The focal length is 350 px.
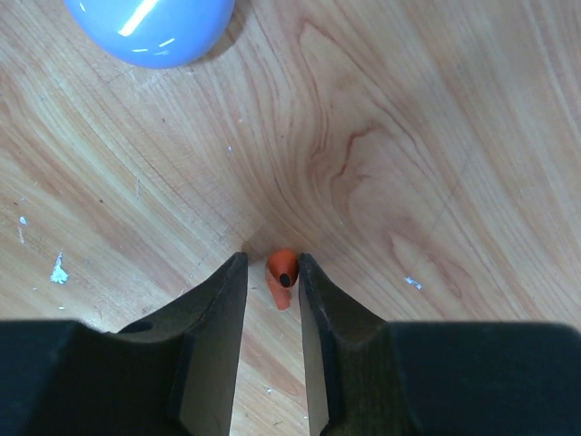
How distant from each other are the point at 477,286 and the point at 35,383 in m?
0.162

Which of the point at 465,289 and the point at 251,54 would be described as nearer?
the point at 251,54

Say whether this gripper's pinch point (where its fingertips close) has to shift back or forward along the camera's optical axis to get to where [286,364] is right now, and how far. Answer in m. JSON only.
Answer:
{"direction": "forward", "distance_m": 0.031}

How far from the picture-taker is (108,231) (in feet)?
0.488

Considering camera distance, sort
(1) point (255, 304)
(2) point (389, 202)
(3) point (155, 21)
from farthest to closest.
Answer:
(1) point (255, 304) > (2) point (389, 202) > (3) point (155, 21)

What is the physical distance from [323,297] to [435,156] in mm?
70

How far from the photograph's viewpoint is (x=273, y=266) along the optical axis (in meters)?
0.146

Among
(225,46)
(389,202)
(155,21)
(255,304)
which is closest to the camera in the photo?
(155,21)

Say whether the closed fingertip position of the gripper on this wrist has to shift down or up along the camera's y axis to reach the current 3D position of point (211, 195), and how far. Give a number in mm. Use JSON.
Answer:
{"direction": "up", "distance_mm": 27}

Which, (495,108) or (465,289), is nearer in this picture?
(495,108)

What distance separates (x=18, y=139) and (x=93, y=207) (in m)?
0.036

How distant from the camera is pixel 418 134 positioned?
4.91 inches

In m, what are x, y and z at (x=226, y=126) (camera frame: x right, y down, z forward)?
(-0.022, -0.032, 0.127)

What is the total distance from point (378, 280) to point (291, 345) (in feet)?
0.182

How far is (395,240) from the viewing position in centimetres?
14.4

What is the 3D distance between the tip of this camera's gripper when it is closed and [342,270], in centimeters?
3.0

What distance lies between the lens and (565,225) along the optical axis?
13.8cm

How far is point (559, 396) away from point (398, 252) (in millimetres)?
119

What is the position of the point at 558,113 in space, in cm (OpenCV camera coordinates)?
(9.2, -3.5, 11.9)

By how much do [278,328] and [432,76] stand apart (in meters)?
0.125

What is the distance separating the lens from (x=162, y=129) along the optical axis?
12.8 cm

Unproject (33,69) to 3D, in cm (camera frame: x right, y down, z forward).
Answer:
(-8.8, -5.1, 12.1)

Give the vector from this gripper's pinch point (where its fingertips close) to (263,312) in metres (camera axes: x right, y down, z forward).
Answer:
(-0.005, 0.026, 0.016)

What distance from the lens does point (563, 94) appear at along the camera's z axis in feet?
0.382

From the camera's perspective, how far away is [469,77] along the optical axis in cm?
11.6

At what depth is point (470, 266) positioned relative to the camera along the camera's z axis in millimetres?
148

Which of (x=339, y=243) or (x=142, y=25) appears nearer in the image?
(x=142, y=25)
